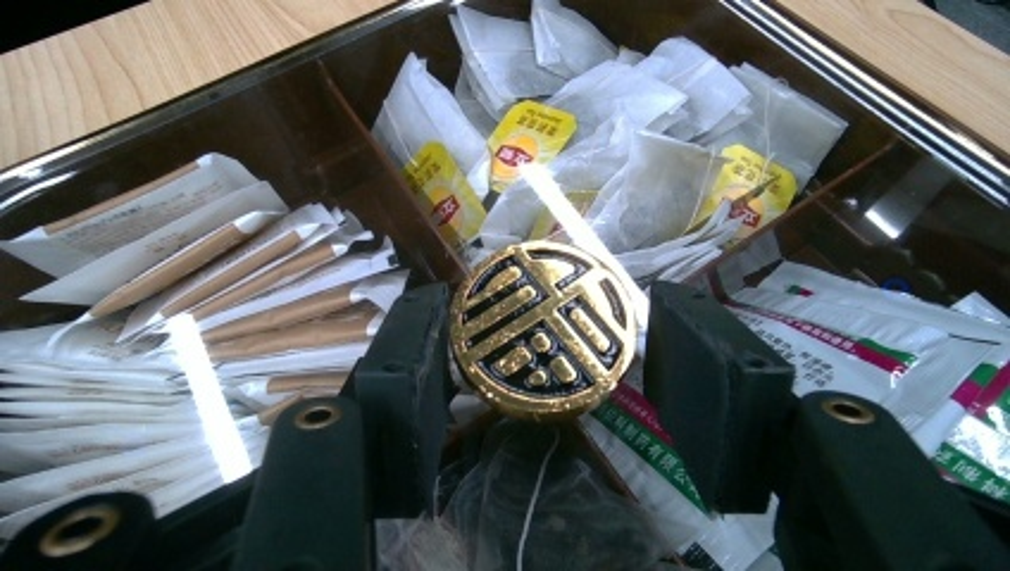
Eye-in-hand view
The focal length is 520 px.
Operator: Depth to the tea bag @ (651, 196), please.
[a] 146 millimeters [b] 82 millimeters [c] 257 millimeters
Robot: [a]
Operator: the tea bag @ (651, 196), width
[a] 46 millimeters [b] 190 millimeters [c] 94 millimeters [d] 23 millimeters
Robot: [d]
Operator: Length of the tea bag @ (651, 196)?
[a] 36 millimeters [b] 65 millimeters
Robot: [a]
